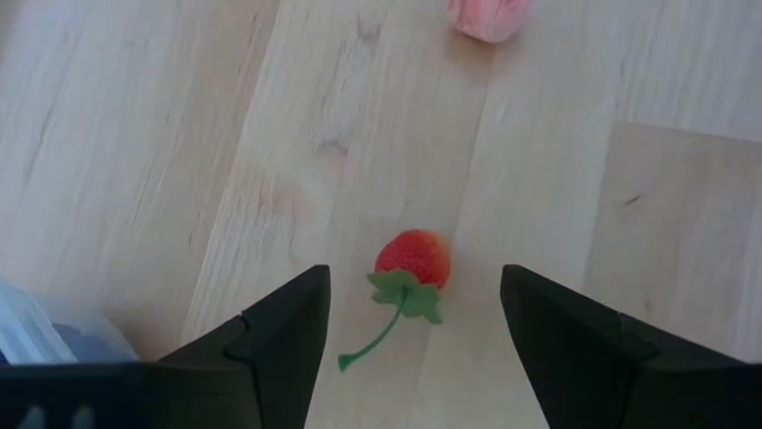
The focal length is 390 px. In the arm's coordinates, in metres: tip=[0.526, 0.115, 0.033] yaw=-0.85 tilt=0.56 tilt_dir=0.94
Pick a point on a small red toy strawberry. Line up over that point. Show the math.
Small red toy strawberry: at (408, 278)
Where the gripper would land: (422, 287)
Error right in the picture ≈ -0.004 m
Error up in the picture ≈ 0.003 m
Picture right, in the arm's axes = (cos(yaw), sin(yaw)) = (cos(-0.85), sin(-0.85)) = (0.660, -0.751)
Picture up, in the arm's axes = (-sin(yaw), cos(yaw)) = (0.751, 0.660)
Move = error right × picture right + error up × picture up = -0.004 × (0.660, -0.751) + 0.003 × (0.751, 0.660) = (0.000, 0.005) m
Target = tip + move = (0.526, 0.115) + (0.000, 0.005) = (0.526, 0.120) m
Distance to move = √(0.000² + 0.005²) = 0.005 m
Lined up before the move (within 0.02 m)? 0.005 < 0.02, so yes
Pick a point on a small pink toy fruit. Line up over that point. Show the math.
Small pink toy fruit: at (488, 28)
Where the gripper would land: (422, 287)
Error right in the picture ≈ 0.027 m
Error up in the picture ≈ 0.090 m
Picture right, in the arm's axes = (cos(yaw), sin(yaw)) = (cos(-0.85), sin(-0.85)) = (0.660, -0.751)
Picture up, in the arm's axes = (-sin(yaw), cos(yaw)) = (0.751, 0.660)
Move = error right × picture right + error up × picture up = 0.027 × (0.660, -0.751) + 0.090 × (0.751, 0.660) = (0.085, 0.039) m
Target = tip + move = (0.526, 0.115) + (0.085, 0.039) = (0.611, 0.154) m
Distance to move = √(0.085² + 0.039²) = 0.094 m
Lined up before the move (within 0.02 m)? 0.094 ≥ 0.02, so no
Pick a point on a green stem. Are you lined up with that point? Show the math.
Green stem: at (348, 359)
Where the gripper would land: (422, 287)
Error right in the picture ≈ -0.027 m
Error up in the picture ≈ -0.025 m
Picture right, in the arm's axes = (cos(yaw), sin(yaw)) = (cos(-0.85), sin(-0.85)) = (0.660, -0.751)
Picture up, in the arm's axes = (-sin(yaw), cos(yaw)) = (0.751, 0.660)
Move = error right × picture right + error up × picture up = -0.027 × (0.660, -0.751) + (-0.025) × (0.751, 0.660) = (-0.037, 0.004) m
Target = tip + move = (0.526, 0.115) + (-0.037, 0.004) = (0.489, 0.119) m
Distance to move = √((-0.037)² + 0.004²) = 0.037 m
Lined up (within 0.02 m)? 0.037 ≥ 0.02, so no
